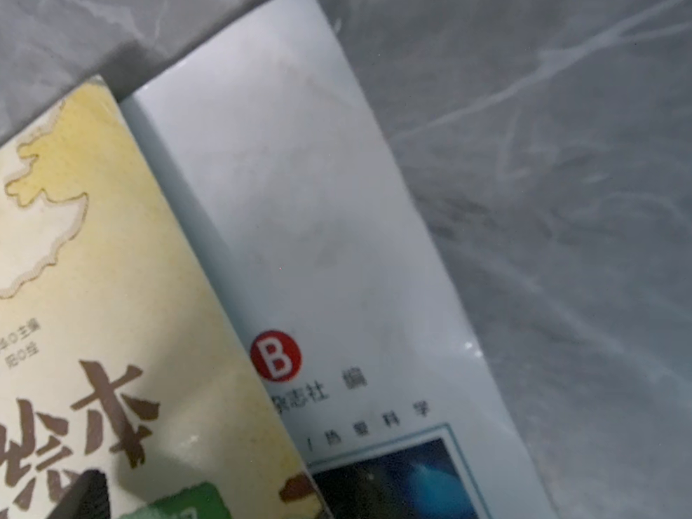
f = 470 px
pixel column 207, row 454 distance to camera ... 10.0cm
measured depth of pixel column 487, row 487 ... 10.8cm
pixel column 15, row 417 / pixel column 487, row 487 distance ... 10.3cm
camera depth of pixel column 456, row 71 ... 10.3cm
